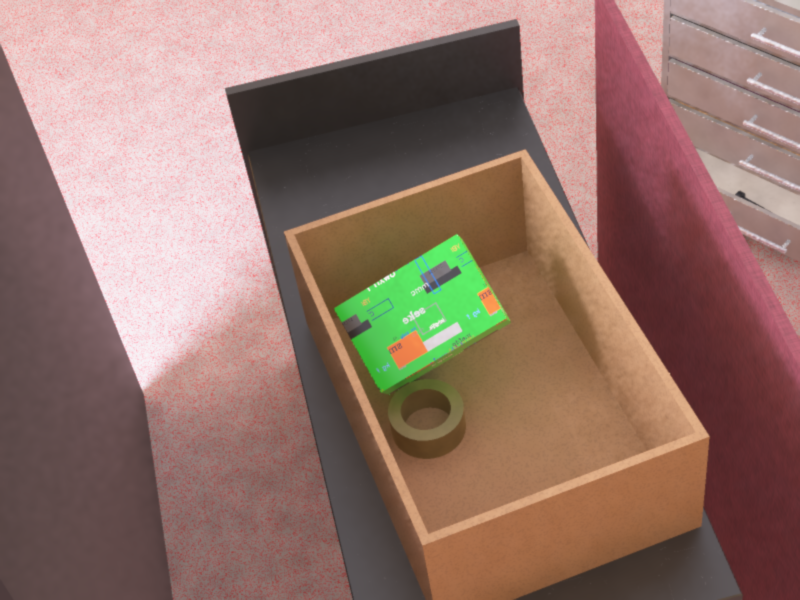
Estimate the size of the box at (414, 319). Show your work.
Actual span ≈ 21.7 cm
Edge pixels: (359, 352), (484, 278)
Span in the image = √((484 - 359)² + (352 - 278)²) = 145 px
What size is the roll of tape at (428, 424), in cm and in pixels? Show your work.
Actual span ≈ 12.1 cm
Edge pixels: (419, 380), (435, 457)
Span in the image = √((435 - 419)² + (457 - 380)²) = 79 px
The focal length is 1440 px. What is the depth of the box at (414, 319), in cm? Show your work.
Distance from the camera = focal length · actual span / span in the image = 1440 · 21.7 / 145 = 215.5 cm
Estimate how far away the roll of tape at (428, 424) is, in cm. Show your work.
Distance from the camera = focal length · actual span / span in the image = 1440 · 12.1 / 79 = 220.6 cm
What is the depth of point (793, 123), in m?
2.974
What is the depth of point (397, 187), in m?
2.545
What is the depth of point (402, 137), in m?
2.627
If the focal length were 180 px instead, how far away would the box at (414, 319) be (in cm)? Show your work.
Distance from the camera = focal length · actual span / span in the image = 180 · 21.7 / 145 = 26.9 cm
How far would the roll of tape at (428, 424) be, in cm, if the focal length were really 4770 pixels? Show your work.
Distance from the camera = focal length · actual span / span in the image = 4770 · 12.1 / 79 = 730.6 cm
